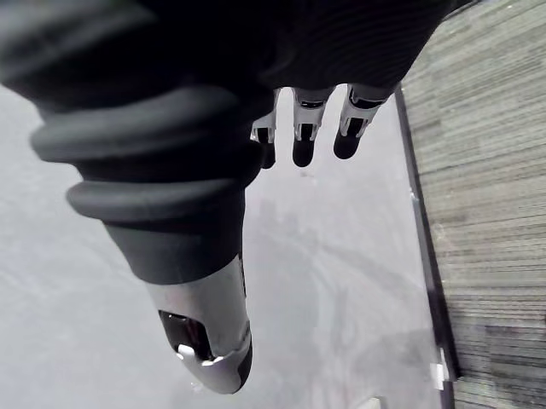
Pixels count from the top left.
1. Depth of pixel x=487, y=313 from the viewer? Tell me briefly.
43.9 centimetres from the camera.
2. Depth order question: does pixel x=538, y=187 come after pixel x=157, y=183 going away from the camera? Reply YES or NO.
YES
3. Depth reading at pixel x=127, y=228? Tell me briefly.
Maybe 5.4 centimetres.
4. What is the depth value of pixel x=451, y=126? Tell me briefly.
Approximately 54.0 centimetres.
